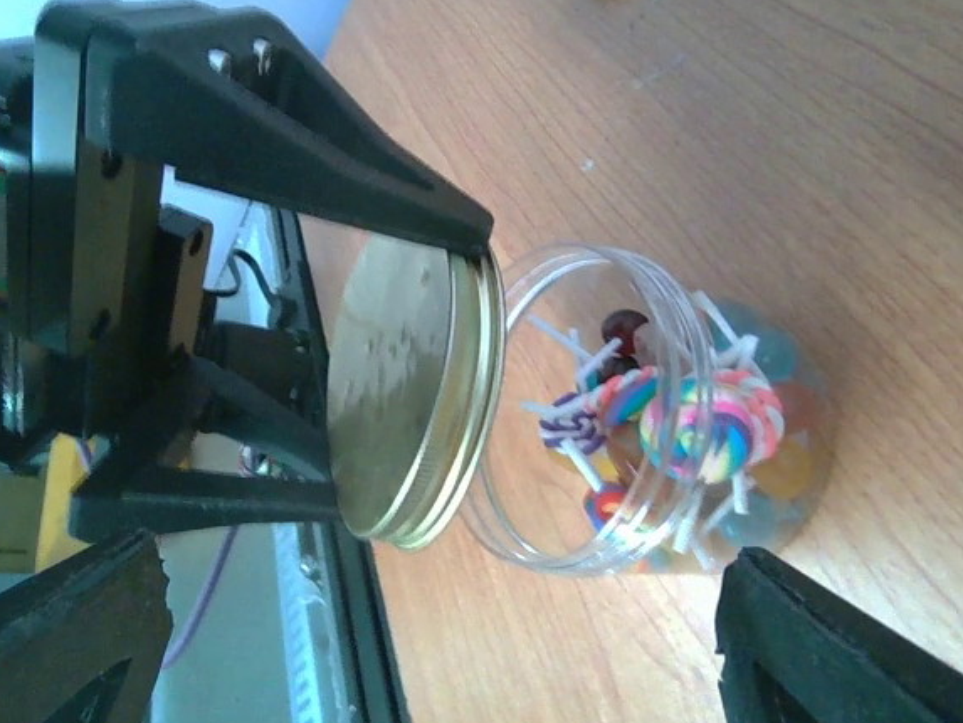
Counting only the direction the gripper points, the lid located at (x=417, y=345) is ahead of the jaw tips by 5.8 centimetres.
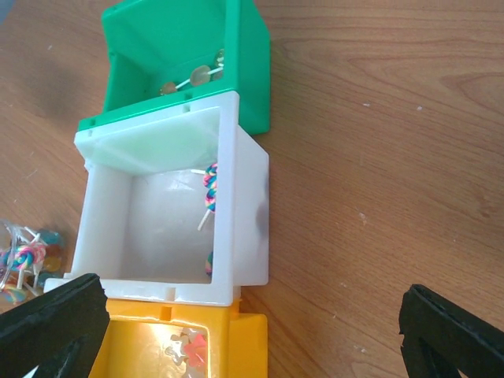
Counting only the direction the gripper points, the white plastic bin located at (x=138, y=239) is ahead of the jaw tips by 16.1 centimetres.
